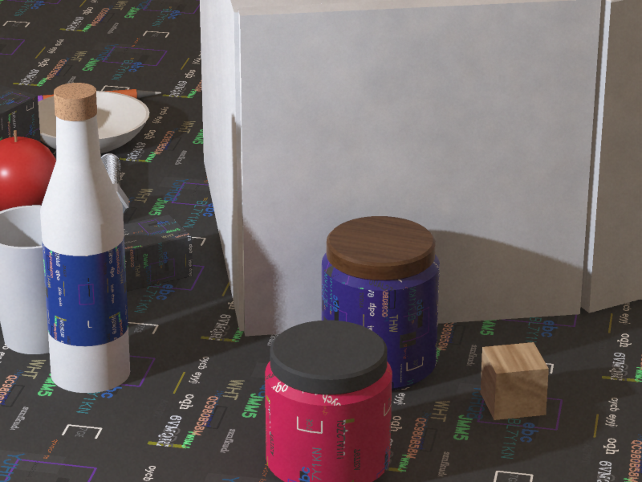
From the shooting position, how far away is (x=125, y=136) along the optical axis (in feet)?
6.186

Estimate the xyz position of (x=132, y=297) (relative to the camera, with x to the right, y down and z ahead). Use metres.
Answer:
(-0.154, 0.046, 1.659)

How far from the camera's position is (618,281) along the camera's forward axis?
1633 millimetres

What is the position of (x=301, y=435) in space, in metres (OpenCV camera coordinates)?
(-0.013, 0.131, 1.382)

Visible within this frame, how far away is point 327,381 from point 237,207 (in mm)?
241

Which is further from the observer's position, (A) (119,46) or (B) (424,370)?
(A) (119,46)

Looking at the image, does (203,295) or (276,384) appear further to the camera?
(203,295)

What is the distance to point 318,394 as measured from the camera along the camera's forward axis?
136.9 centimetres

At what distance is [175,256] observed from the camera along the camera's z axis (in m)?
1.676

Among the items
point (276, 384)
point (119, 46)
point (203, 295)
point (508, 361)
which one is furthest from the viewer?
point (119, 46)

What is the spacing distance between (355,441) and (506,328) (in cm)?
26.9

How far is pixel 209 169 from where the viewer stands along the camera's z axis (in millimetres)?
1827

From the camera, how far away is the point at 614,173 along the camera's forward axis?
5.198ft

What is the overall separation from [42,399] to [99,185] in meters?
0.172

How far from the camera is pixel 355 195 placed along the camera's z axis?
1561 millimetres

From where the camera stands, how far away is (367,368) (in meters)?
1.372

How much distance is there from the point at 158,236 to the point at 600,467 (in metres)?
0.438

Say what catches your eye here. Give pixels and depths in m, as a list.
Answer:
- jar [328, 403]: 1.368 m
- bottle [83, 254]: 1.473 m
